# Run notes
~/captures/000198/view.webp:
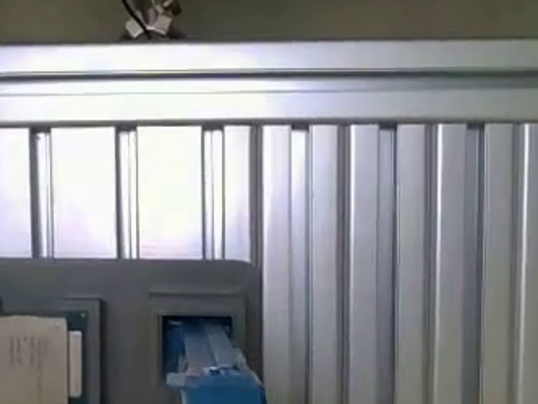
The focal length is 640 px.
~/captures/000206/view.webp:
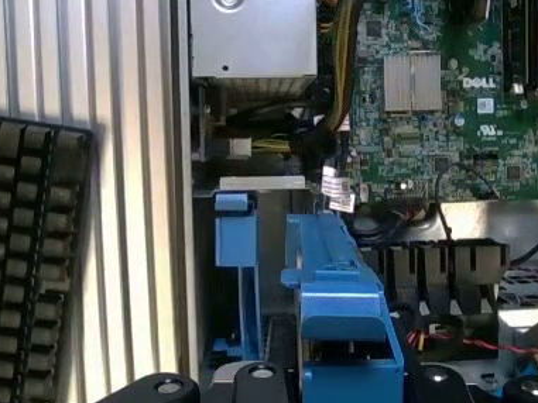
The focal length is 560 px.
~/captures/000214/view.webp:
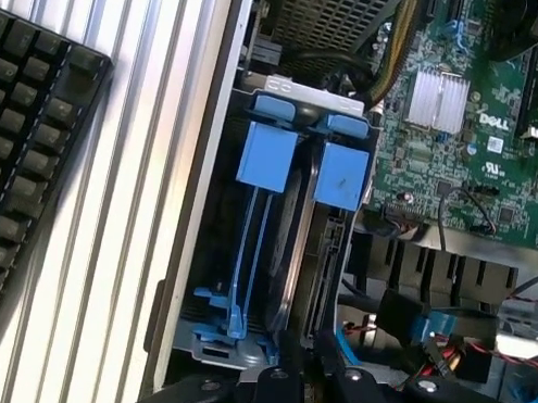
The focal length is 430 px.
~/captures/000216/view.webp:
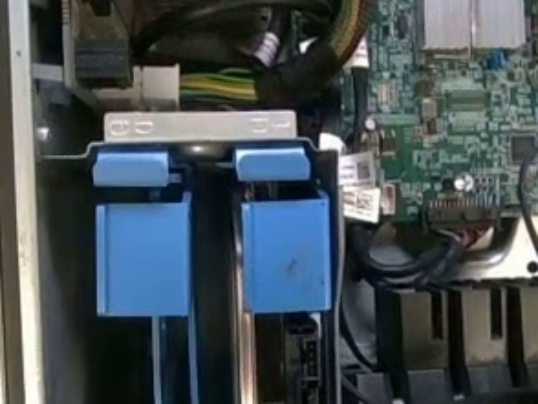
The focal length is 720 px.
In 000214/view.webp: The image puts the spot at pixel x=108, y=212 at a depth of 0.329m.
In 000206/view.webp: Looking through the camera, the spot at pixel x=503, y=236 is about 0.449m away.
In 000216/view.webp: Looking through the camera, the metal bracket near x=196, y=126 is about 0.168m away.
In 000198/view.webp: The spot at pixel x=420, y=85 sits 0.307m from the camera.
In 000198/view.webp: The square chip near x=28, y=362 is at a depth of 0.258m.
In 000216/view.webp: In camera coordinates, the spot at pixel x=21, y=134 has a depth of 0.151m.
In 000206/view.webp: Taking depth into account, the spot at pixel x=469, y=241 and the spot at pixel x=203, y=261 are 0.184m apart.
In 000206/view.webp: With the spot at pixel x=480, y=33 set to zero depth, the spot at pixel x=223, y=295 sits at -0.080m.
